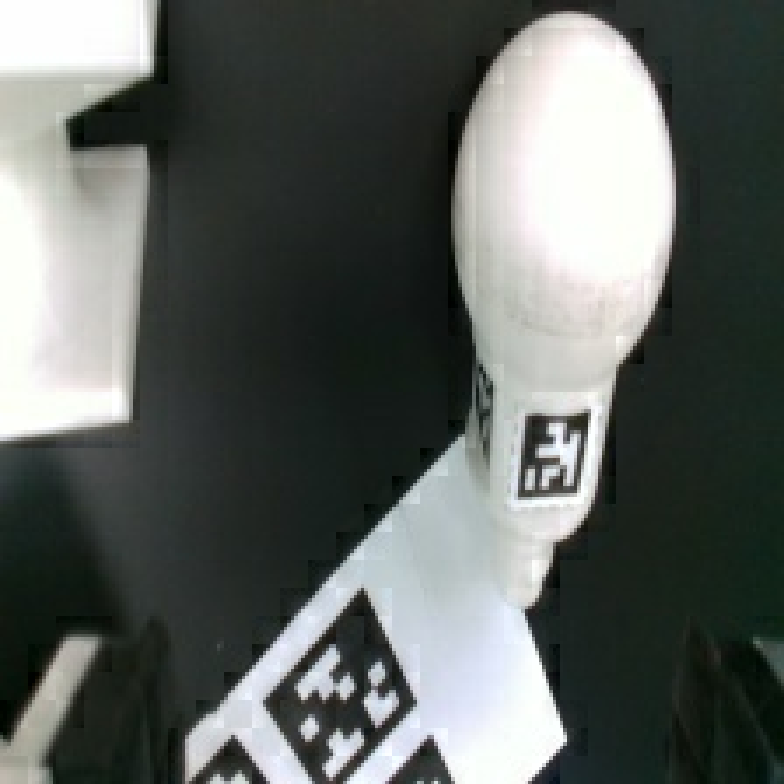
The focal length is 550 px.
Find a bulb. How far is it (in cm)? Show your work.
Location: (565, 201)
Edge pixels: (470, 309), (649, 309)
Span in pixels = 649 − 470 = 179 px
True span ≈ 4.5 cm
Depth = focal length × true span ÷ span in pixels = 550 × 4.5 ÷ 179 = 13.8 cm
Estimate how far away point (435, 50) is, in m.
0.170
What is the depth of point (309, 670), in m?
0.224
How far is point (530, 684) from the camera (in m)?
0.265
